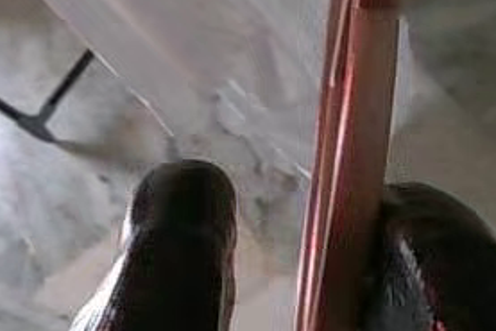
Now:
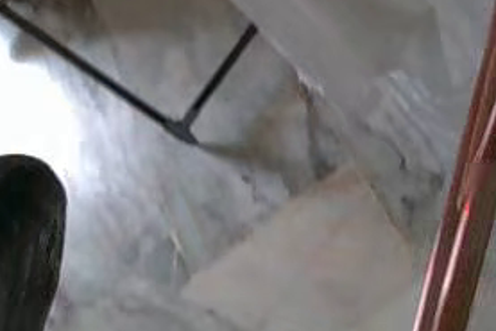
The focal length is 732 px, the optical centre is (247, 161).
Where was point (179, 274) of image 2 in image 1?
[32, 277]
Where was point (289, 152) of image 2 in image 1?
[147, 152]
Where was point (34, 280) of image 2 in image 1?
on the gripper
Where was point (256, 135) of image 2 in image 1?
[115, 133]
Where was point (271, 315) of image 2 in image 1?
hidden
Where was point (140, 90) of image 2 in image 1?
out of view
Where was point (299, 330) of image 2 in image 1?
out of view
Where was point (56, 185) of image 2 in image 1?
on the gripper
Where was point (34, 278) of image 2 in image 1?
on the gripper
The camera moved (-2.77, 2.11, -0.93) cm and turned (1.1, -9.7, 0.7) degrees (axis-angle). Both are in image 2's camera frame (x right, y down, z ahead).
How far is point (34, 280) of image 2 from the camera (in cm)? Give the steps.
In image 1: it moves with the camera, so can't triangulate
Depth ≈ 9.0 cm
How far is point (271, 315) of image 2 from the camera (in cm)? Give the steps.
In image 1: hidden, so can't triangulate
Depth ≈ 99.9 cm
